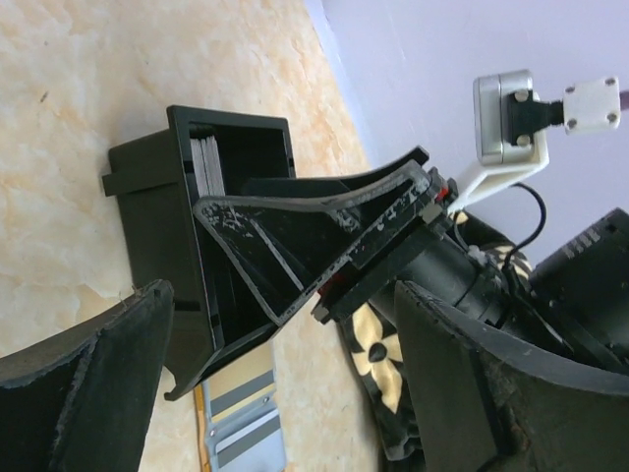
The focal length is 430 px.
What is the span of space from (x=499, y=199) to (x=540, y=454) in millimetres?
682

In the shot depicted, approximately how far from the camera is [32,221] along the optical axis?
22.8 cm

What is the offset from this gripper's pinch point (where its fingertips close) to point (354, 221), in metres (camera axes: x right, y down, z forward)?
(0.029, -0.026, 0.047)

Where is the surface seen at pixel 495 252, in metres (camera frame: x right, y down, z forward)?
(0.278, 0.025, 0.676)

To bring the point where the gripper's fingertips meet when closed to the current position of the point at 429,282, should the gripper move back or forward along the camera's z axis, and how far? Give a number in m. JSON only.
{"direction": "forward", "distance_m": 0.070}

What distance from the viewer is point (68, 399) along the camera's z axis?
75mm

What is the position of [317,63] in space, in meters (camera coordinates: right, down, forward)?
(0.003, -0.225, 0.555)

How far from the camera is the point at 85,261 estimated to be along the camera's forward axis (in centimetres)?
25.5

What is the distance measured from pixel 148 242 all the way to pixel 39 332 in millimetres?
80

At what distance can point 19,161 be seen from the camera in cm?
22.4

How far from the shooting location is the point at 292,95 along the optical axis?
1.610 feet

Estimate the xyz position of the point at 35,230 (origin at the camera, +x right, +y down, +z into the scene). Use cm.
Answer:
(-15.9, -0.3, 22.9)

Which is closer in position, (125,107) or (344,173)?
(125,107)

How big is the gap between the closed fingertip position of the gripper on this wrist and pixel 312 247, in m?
0.061

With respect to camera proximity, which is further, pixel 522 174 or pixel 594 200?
pixel 594 200

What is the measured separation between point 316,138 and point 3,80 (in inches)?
14.24

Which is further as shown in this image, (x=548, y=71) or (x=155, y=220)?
(x=548, y=71)

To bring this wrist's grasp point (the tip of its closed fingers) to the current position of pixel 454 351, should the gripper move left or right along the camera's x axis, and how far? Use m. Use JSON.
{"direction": "right", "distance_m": 0.043}

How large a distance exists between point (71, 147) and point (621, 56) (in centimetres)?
57.6

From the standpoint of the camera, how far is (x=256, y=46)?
434mm

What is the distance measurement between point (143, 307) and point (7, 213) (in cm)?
15.8

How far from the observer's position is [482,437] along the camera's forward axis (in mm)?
86

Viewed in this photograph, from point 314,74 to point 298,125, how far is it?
93mm

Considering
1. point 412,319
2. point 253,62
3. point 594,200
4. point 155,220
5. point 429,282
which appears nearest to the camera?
point 412,319

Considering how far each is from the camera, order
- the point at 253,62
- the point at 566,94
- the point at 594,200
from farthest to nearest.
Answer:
the point at 594,200 → the point at 253,62 → the point at 566,94

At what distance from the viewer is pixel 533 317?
22.2 centimetres

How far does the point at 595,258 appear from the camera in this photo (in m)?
0.207
